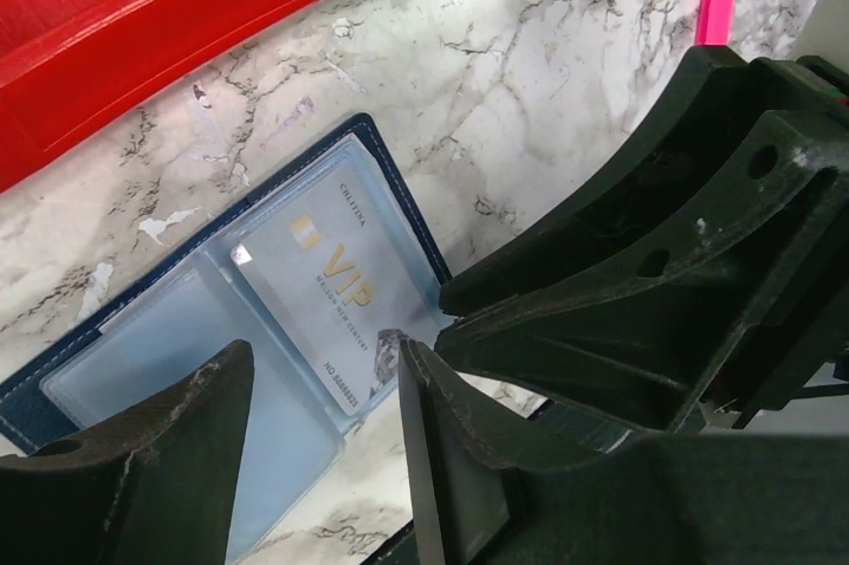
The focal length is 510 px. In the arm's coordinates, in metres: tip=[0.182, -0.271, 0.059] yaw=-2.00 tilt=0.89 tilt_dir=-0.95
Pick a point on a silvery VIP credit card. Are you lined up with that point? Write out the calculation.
Silvery VIP credit card: pixel (317, 262)
Where the gripper would land if it went straight down: (272, 327)
Error right in the picture: about 0.018 m
Error up in the picture: about 0.021 m
Picture right, in the arm's axes = (cos(yaw), sin(yaw)) = (cos(-2.00), sin(-2.00)) = (-0.416, -0.909)
Picture up, in the arm's axes = (-sin(yaw), cos(yaw)) = (0.909, -0.416)
Move = error right * picture right + error up * picture up = 0.018 * (-0.416, -0.909) + 0.021 * (0.909, -0.416) = (0.012, -0.025) m
New position = tip + move = (0.182, -0.271) + (0.012, -0.025) = (0.194, -0.296) m
Distance to move = sqrt(0.012^2 + (-0.025)^2) = 0.028 m
Lined up (within 0.02 m)? 0.028 >= 0.02, so no
